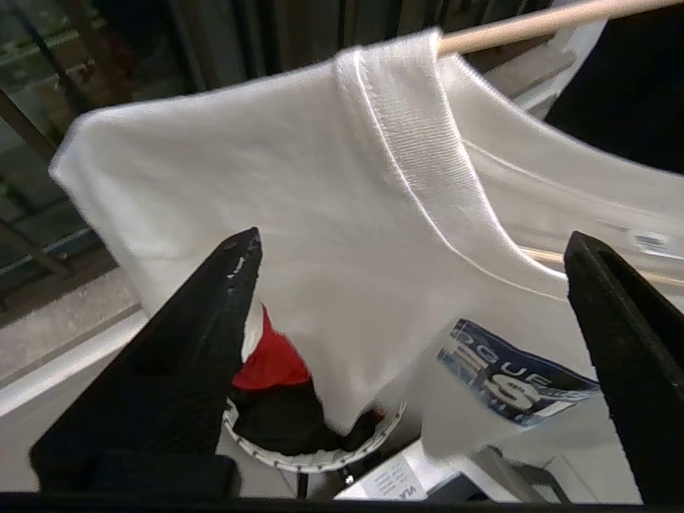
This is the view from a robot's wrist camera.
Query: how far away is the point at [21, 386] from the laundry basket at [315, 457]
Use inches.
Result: 27.7 inches
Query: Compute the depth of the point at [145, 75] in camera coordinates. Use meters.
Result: That's 0.752 meters.
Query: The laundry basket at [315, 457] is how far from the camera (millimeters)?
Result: Its depth is about 833 millimeters.
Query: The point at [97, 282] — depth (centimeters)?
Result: I'd say 103.9 centimeters.
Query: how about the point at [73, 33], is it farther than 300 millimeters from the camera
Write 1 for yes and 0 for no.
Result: 1
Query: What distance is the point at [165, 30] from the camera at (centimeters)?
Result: Somewhere near 71.7 centimeters.
